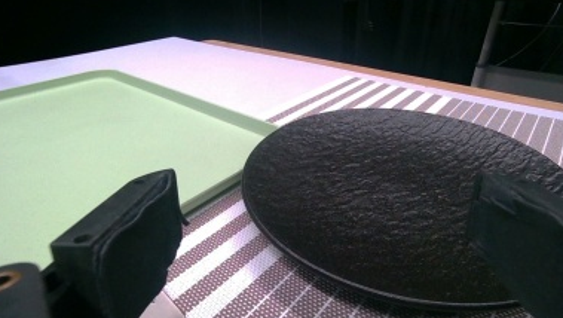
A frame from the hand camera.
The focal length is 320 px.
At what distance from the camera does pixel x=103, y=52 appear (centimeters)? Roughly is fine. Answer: About 65cm.
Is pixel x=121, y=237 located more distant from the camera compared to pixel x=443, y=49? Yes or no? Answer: No.
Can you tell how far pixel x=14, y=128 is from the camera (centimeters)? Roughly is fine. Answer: About 34cm.
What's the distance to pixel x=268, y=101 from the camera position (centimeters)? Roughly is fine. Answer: About 39cm.
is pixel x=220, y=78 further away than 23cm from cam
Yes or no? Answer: Yes.
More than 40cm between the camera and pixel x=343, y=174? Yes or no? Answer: No.
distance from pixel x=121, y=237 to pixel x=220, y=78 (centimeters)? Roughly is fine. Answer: About 44cm.
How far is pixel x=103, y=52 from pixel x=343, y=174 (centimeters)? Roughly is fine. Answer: About 62cm.
